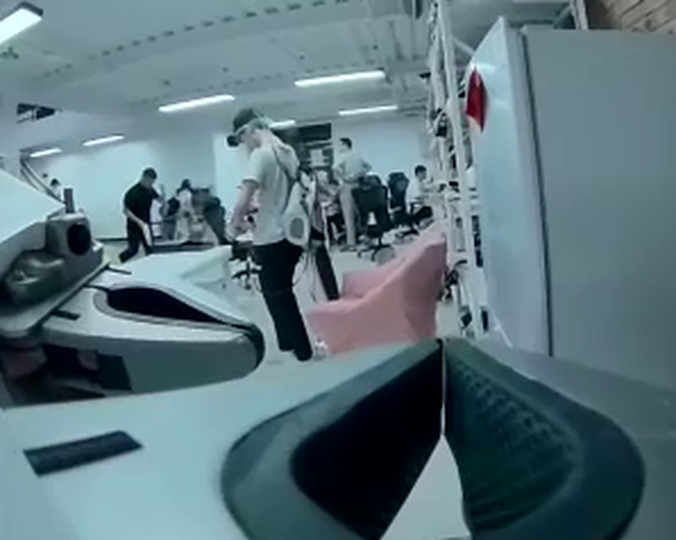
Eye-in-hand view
Measure the point at (454, 21) to the point at (488, 28), straight line. In centimeters, please. No need to be exact. Use a full sentence. A string stretched from the point at (454, 21) to the point at (488, 28) would measure 21 cm.
Measure the point at (311, 225) to the point at (404, 37), straight line. In centimeters, please. No need to be exact. Use a full sentence. A string stretched from the point at (311, 225) to the point at (404, 37) would measure 232 cm.
Measure the point at (370, 128) to the point at (636, 255), straight line. In centimeters, please. No need to be exact. Use a full sentence. A string stretched from the point at (370, 128) to the point at (636, 255) would measure 354 cm.
Measured from the camera, is the point at (404, 37) farther than the point at (482, 32)? Reply YES or NO. YES.
the camera and the point at (636, 255) less than 40 cm apart? Reply YES or NO. NO.
How far back from the lens is the point at (454, 21)? In centimeters, please. No need to be exact. Use a full sentence. The distance from the camera to the point at (454, 21) is 113 cm.
Who's farther from the camera here, the point at (488, 28) or the point at (370, 128)? Use a full sentence. Between the point at (488, 28) and the point at (370, 128), the one lying at greater depth is the point at (370, 128).
